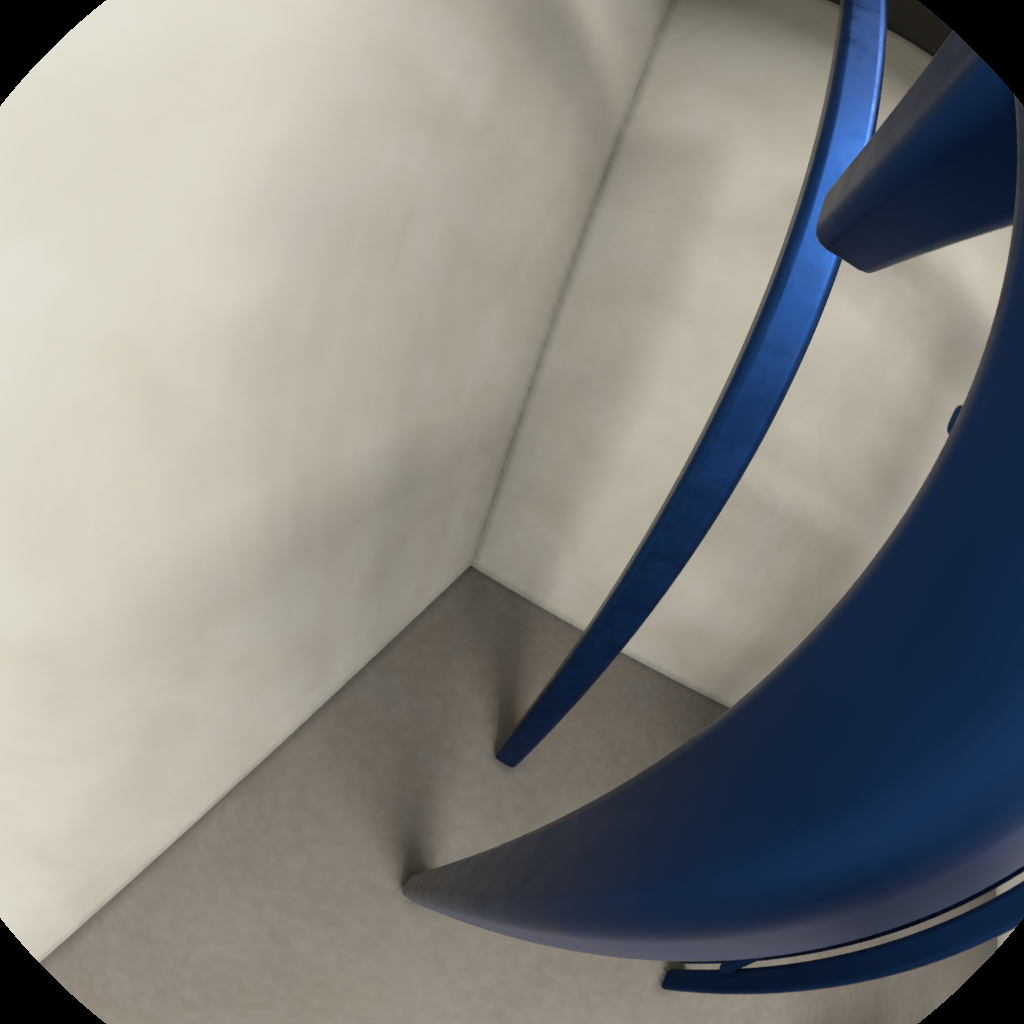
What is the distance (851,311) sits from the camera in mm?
856

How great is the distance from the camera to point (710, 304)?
109.6 centimetres

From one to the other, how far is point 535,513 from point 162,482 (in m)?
1.471

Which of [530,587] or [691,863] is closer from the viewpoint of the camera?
[691,863]

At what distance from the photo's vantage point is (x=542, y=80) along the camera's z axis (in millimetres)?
516

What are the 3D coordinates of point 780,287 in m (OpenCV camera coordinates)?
(0.383, -0.320, 0.406)

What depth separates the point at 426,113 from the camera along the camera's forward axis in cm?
40.7

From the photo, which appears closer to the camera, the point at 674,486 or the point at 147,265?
the point at 147,265

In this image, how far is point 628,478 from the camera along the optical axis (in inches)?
58.65

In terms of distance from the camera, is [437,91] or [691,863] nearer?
[691,863]

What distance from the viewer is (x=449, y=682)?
4.744 feet

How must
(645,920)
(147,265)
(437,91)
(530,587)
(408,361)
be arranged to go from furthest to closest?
(530,587) > (408,361) > (437,91) > (147,265) > (645,920)

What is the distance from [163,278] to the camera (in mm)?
268

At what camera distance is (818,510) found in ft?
3.852

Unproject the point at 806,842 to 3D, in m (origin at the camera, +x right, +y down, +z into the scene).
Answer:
(0.059, 0.066, 0.042)

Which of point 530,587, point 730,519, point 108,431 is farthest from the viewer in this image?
point 530,587

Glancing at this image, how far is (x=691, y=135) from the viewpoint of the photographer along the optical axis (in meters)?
0.825

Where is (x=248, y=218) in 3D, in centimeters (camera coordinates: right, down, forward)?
(-33.2, -37.0, 31.8)

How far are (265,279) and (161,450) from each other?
0.894 ft

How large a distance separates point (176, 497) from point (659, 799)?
2.121 feet

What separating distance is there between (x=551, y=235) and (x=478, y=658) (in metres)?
1.605

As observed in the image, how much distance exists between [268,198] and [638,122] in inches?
54.59

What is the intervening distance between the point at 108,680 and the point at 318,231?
2.623 feet
